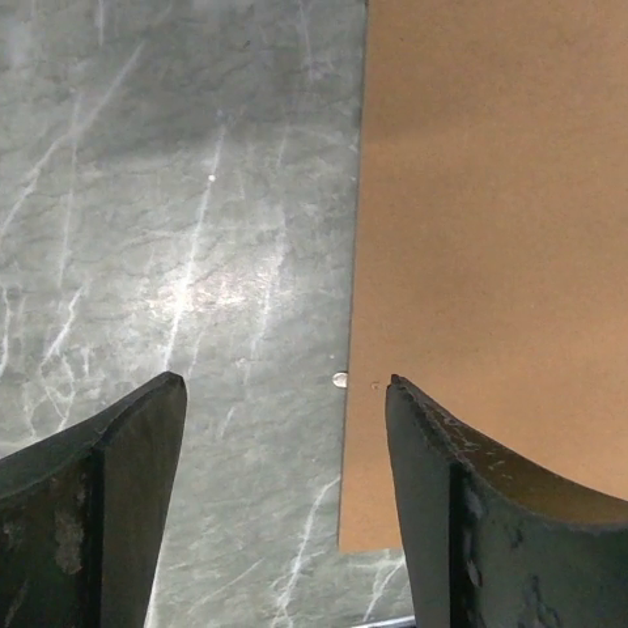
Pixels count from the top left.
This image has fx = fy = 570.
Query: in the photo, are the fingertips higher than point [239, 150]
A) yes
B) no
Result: B
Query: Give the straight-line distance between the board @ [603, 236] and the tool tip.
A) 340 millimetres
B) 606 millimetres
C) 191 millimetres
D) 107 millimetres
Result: C
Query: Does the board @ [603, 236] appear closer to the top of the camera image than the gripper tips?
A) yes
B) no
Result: A
